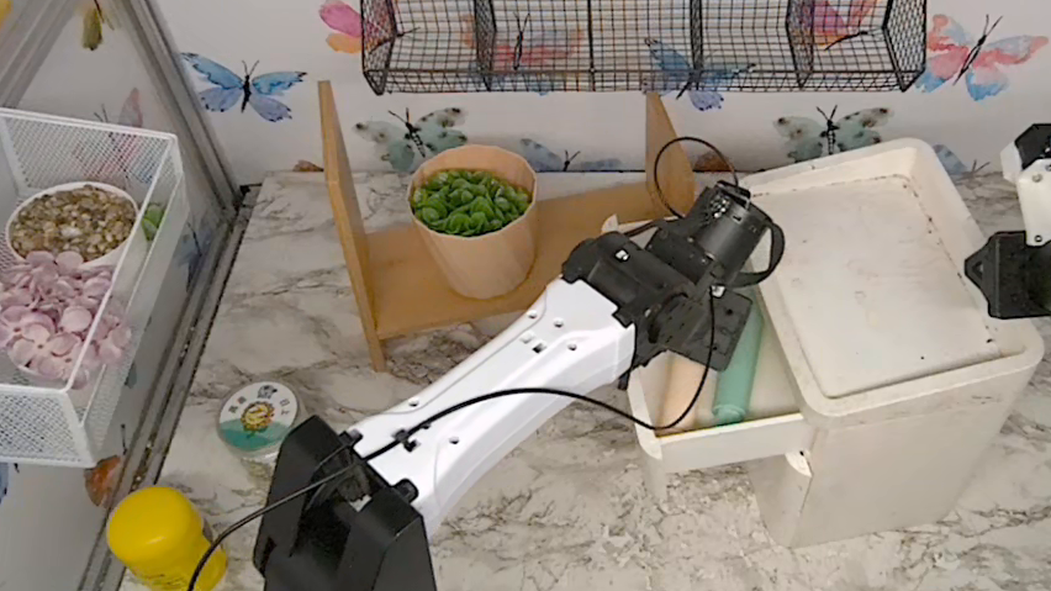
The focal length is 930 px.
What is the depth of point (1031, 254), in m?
0.701
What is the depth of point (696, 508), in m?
0.953
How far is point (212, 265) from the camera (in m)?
1.218
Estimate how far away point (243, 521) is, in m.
0.463
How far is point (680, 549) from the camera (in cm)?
92.5
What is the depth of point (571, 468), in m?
0.981
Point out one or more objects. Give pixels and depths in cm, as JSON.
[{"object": "round green tin", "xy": [257, 417], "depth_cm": 92.1}]
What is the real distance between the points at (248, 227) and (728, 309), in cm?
71.7
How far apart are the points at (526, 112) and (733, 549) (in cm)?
61.5
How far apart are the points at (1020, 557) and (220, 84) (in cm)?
104.5
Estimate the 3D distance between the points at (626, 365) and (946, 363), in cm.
30.7
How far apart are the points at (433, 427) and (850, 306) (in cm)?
42.7
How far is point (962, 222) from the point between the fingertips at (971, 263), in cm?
4.0
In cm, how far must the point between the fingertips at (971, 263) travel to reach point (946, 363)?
10.4
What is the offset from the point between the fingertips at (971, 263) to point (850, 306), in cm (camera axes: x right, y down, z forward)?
-10.6, 3.8, -0.2
